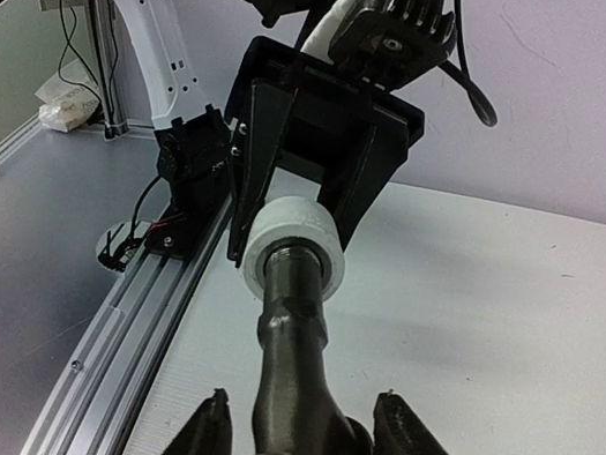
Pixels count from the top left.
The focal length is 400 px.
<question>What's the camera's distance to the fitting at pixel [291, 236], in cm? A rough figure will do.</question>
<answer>The camera is 14 cm from the fitting at pixel [291, 236].</answer>
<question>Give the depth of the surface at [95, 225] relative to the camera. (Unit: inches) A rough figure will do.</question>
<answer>It's about 21 in away.</answer>
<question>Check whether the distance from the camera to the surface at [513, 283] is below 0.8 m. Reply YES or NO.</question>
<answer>YES.</answer>
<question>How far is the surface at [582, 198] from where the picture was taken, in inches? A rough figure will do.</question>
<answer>23 in.</answer>
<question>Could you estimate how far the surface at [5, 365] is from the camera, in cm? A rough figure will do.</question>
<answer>I'd estimate 35 cm.</answer>
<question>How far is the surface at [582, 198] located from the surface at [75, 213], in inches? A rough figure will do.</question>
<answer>The distance is about 34 in.</answer>
